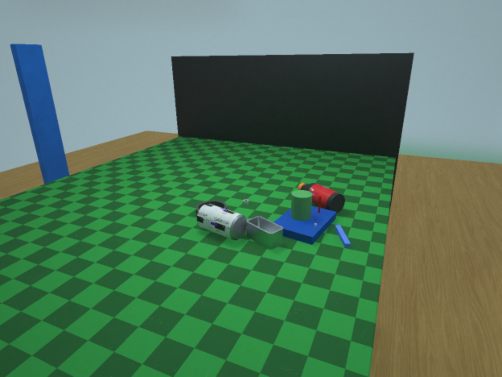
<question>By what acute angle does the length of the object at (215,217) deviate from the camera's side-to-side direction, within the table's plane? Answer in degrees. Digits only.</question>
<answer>37</answer>
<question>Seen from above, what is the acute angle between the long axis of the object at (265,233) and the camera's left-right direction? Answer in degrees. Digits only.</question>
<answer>49</answer>
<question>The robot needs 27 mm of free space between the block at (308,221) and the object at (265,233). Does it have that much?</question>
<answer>nope</answer>
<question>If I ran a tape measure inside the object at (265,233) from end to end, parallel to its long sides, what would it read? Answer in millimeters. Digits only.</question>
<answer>85</answer>
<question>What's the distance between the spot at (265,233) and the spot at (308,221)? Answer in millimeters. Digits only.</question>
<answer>148</answer>
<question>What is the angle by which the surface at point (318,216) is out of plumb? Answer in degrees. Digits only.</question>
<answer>90</answer>
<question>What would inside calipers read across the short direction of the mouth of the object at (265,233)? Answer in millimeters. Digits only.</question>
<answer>40</answer>
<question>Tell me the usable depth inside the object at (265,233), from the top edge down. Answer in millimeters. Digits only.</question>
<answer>39</answer>
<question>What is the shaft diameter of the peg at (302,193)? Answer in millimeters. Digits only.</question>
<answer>54</answer>
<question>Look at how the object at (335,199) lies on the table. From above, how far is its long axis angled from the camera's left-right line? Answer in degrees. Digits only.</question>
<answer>58</answer>
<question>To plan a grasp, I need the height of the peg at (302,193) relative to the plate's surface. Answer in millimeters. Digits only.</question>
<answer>66</answer>
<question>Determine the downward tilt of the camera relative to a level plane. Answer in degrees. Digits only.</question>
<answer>22</answer>
